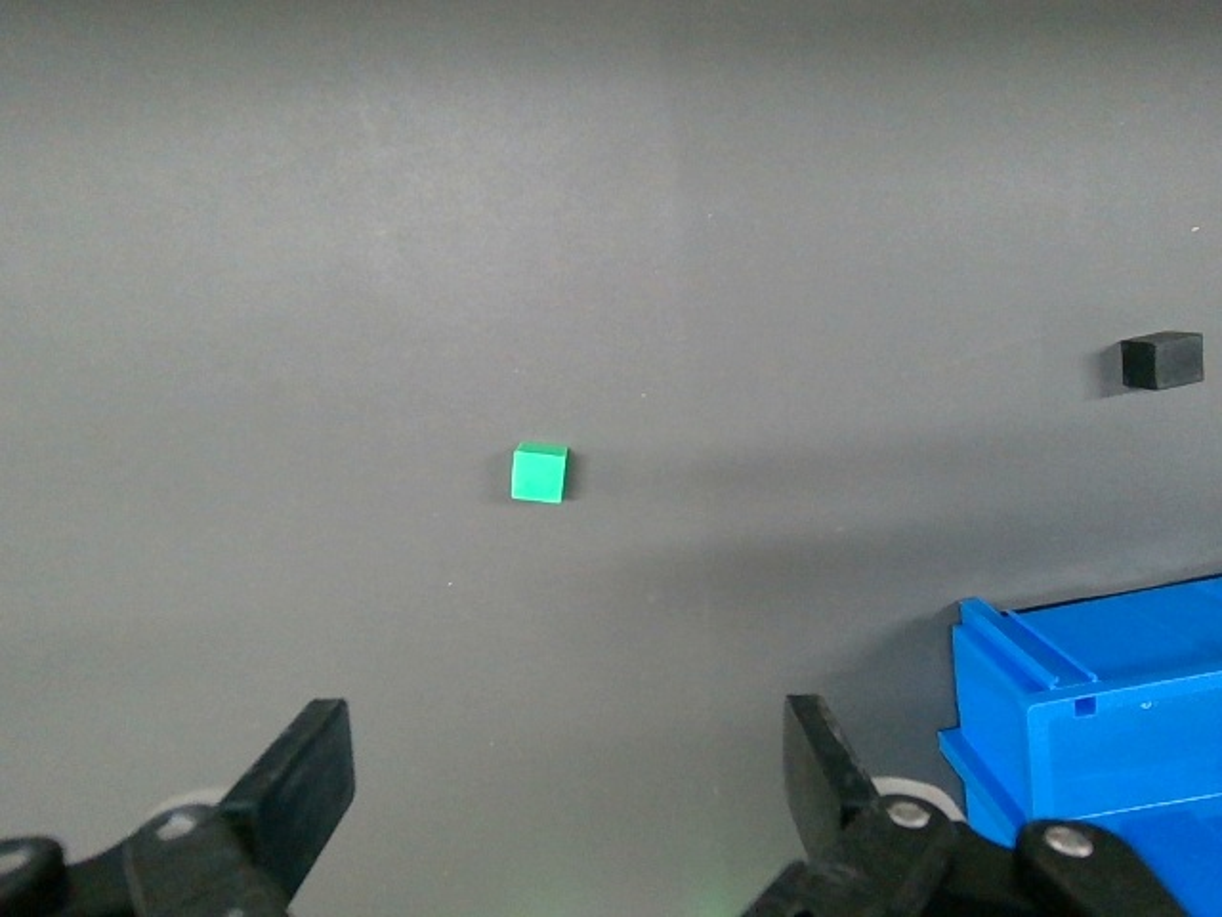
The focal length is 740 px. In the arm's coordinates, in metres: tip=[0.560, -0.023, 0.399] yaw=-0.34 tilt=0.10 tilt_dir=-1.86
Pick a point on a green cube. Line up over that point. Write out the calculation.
Green cube: at (543, 474)
Spot straight below the gripper: (600, 446)
Error right in the picture ~ -0.042 m
Error up in the picture ~ -0.016 m
Picture right, in the arm's axes = (cos(yaw), sin(yaw)) = (cos(-0.34), sin(-0.34)) = (0.943, -0.333)
Picture up, in the arm's axes = (-sin(yaw), cos(yaw)) = (0.333, 0.943)
Move = error right * picture right + error up * picture up = -0.042 * (0.943, -0.333) + (-0.016) * (0.333, 0.943) = (-0.045, -0.001) m
Goal = tip + move = (0.560, -0.023) + (-0.045, -0.001) = (0.515, -0.024) m
Length of the move = sqrt((-0.045)**2 + (-0.001)**2) = 0.045 m
Lined up before moving (within 0.02 m)? 0.045 >= 0.02, so no
